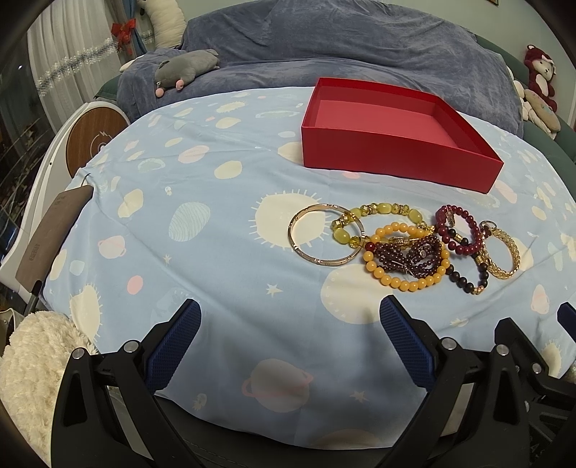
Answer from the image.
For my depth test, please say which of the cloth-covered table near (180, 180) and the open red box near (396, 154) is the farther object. I think the cloth-covered table.
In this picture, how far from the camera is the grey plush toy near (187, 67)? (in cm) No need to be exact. 80 cm from the camera.
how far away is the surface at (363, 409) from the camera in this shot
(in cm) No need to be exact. Close to 9 cm.
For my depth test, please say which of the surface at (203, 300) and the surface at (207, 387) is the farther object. The surface at (203, 300) is deeper.
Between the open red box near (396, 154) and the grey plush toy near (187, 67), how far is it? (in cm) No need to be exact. Around 116 cm, point to point.
